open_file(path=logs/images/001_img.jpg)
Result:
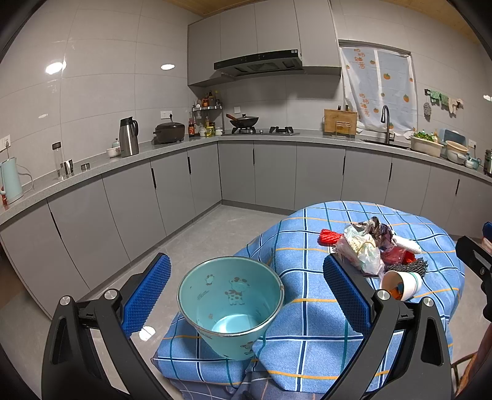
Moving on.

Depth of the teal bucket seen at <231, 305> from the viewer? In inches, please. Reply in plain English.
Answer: In this image, the depth of the teal bucket seen at <231, 305> is roughly 19.6 in.
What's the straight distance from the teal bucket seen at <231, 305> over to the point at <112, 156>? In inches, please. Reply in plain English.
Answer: A straight line from the teal bucket seen at <231, 305> to the point at <112, 156> would be 53.4 in long.
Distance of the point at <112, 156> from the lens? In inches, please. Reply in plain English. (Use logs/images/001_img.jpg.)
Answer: The depth at the point at <112, 156> is 45.9 in.
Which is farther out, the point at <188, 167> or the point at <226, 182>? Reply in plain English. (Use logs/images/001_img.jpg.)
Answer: Of the point at <188, 167> and the point at <226, 182>, the camera is farther from the point at <226, 182>.
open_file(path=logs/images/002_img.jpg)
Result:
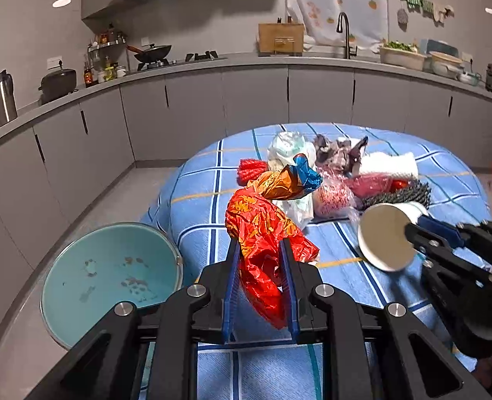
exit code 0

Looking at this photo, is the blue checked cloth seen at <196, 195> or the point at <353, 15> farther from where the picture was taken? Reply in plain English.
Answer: Comparing the blue checked cloth seen at <196, 195> with the point at <353, 15>, the object at greater depth is the point at <353, 15>.
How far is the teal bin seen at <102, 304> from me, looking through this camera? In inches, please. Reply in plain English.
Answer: The distance between the lens and the teal bin seen at <102, 304> is 13.5 in.
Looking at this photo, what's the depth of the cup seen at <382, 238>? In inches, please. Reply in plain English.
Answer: From the look of it, the cup seen at <382, 238> is 8.4 in from the camera.
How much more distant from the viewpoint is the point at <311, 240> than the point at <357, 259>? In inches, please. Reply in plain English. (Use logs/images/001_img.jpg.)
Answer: The point at <311, 240> sits deeper in the scene than the point at <357, 259>, by 5.7 in.
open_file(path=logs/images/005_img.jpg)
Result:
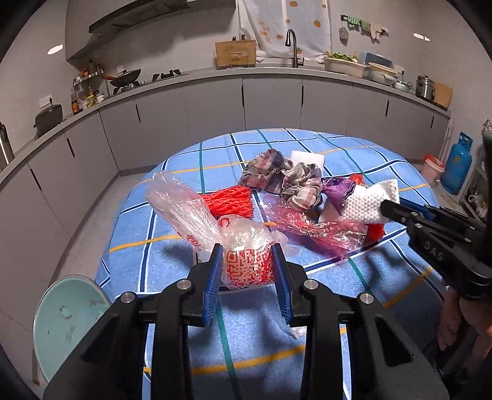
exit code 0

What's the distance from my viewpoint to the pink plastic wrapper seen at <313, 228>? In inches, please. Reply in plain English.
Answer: The z-distance from the camera to the pink plastic wrapper seen at <313, 228> is 8.1 in.
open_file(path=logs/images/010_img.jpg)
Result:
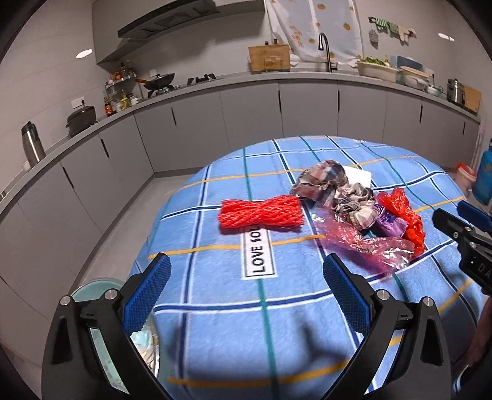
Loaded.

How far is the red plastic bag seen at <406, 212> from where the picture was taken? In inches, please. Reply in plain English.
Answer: The red plastic bag seen at <406, 212> is at a depth of 7.0 in.
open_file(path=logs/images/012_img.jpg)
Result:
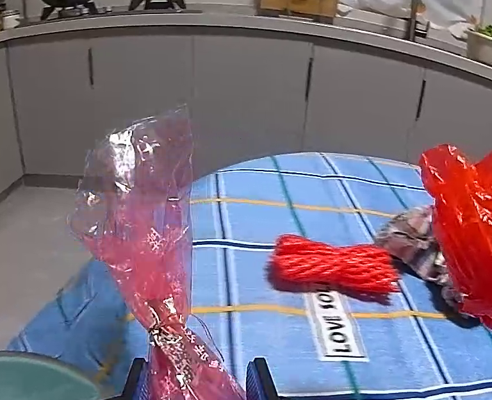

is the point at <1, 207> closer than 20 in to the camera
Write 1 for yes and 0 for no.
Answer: 0
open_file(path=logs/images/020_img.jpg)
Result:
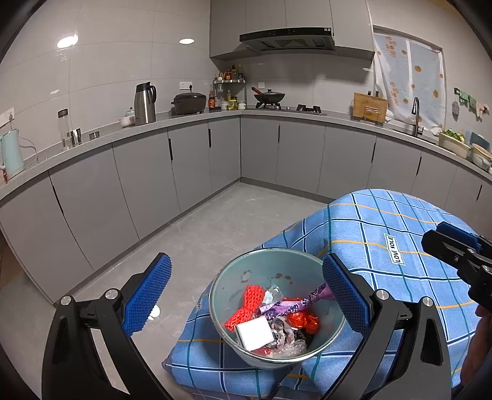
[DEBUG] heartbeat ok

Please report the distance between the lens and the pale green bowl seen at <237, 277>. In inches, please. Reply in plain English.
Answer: The camera is separated from the pale green bowl seen at <237, 277> by 13.6 in.
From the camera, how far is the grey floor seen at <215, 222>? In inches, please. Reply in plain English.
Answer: In camera coordinates, the grey floor seen at <215, 222> has a depth of 57.2 in.
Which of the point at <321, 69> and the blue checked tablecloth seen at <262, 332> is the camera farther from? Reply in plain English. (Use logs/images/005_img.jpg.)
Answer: Depth comparison of the point at <321, 69> and the blue checked tablecloth seen at <262, 332>: the farther is the point at <321, 69>.
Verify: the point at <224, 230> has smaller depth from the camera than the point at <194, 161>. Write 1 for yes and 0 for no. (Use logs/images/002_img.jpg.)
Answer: 1
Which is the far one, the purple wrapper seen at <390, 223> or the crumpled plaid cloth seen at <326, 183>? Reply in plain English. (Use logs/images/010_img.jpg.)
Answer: From the camera's viewpoint, the farther of the purple wrapper seen at <390, 223> and the crumpled plaid cloth seen at <326, 183> is the crumpled plaid cloth.
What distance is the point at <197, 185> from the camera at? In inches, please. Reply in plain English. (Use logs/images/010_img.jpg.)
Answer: The distance from the camera to the point at <197, 185> is 13.6 in.
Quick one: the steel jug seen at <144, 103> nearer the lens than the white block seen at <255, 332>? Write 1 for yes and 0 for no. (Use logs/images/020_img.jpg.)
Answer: 0
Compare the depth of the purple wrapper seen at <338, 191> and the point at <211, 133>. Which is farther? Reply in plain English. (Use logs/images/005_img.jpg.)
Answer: Comparing the point at <211, 133> and the purple wrapper seen at <338, 191>, the more distant object is the point at <211, 133>.
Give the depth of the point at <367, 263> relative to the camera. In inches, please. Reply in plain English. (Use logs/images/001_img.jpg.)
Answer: The point at <367, 263> has a depth from the camera of 11.6 in.
